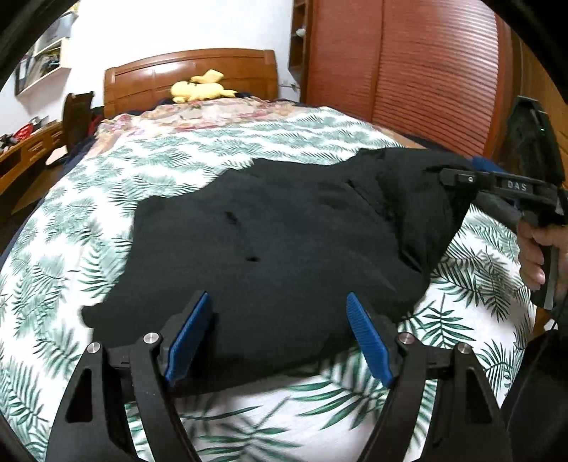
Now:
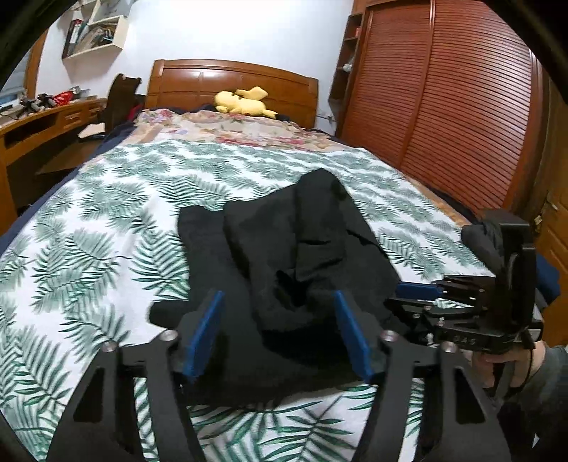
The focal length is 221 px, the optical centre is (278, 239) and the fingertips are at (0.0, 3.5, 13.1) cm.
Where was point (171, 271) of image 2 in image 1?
[114, 274]
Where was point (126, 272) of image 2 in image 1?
[75, 285]
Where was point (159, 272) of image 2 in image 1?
[103, 278]
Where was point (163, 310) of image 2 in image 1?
[96, 313]
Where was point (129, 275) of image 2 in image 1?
[78, 288]
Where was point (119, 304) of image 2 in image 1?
[69, 317]
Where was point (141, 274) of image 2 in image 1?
[88, 284]
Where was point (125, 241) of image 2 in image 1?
[76, 255]
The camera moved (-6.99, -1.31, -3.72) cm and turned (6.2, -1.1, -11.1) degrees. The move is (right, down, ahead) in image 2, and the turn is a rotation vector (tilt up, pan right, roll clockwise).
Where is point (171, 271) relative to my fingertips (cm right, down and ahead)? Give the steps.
Match in image 1: (114, 274)
Lens distortion: too large to triangulate
Depth by eye ≈ 24.3 cm
Right of the camera ≈ -13.0 cm
Down from the camera ≈ 3.8 cm
From the fingertips = (right, down, depth) - fingertips = (-13.0, 3.8, 24.3) - (0.0, 3.5, 13.1) = (-13.0, 0.3, 11.2) cm
Between the fingers? no
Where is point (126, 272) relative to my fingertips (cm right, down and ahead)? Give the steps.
Match in image 1: (75, 285)
Lens distortion: too large to triangulate
Depth by eye ≈ 21.6 cm
Right of the camera ≈ -18.3 cm
Down from the camera ≈ 3.9 cm
From the fingertips = (right, down, depth) - fingertips = (-18.3, 3.9, 21.6) - (0.0, 3.5, 13.1) = (-18.3, 0.4, 8.5) cm
Between the fingers? no
